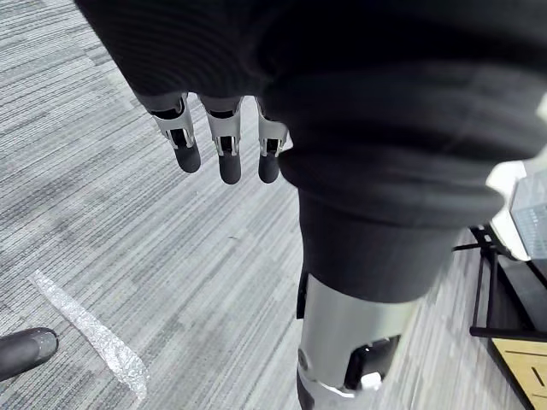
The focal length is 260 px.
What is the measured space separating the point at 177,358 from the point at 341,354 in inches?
24.05

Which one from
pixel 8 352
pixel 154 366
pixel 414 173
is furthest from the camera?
pixel 154 366

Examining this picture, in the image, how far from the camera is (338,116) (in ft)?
0.165

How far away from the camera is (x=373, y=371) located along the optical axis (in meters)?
0.068

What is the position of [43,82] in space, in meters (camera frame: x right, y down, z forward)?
(-0.510, -0.282, 0.553)

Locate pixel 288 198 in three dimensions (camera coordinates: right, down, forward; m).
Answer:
(0.029, -0.049, 0.864)

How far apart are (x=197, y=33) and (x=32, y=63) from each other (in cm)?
76.3

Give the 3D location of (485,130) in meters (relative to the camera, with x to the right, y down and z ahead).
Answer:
(0.035, -0.014, 0.044)

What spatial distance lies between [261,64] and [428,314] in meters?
1.500

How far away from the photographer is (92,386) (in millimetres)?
475

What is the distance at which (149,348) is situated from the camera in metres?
0.535

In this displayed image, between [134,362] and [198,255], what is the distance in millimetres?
244

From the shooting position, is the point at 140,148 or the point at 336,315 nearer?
the point at 336,315

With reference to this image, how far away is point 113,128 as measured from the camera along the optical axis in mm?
608

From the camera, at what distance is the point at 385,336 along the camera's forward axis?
6.2cm

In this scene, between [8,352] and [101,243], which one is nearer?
[8,352]

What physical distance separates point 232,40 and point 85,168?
643 millimetres

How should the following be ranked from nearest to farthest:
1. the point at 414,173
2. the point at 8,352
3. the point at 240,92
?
the point at 414,173
the point at 240,92
the point at 8,352

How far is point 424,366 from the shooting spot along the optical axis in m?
1.129

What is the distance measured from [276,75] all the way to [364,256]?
1.78 inches

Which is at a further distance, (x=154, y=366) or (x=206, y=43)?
(x=154, y=366)

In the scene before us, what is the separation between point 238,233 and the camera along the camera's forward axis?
715 millimetres

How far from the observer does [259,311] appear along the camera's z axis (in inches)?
27.24
